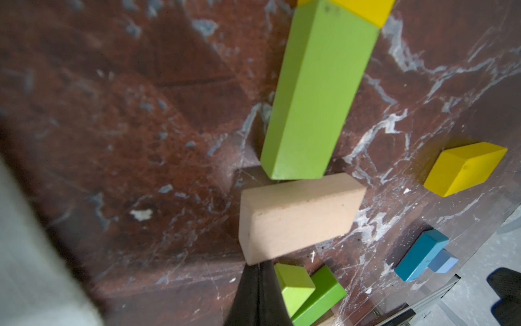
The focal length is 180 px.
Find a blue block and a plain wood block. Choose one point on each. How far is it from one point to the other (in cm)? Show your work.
Blue block: pixel (431, 241), depth ≈ 19.0 cm
Plain wood block: pixel (294, 214), depth ≈ 7.5 cm
Offset in the image plane ≈ 17.5 cm
Depth offset = 19.0 - 7.5 = 11.5 cm
Straight-line distance = sqrt(offset in the image plane^2 + depth offset^2) = sqrt(17.5^2 + 11.5^2) = 20.9 cm
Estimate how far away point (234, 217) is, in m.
0.084
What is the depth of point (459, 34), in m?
0.087
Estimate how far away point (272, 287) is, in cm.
7.2
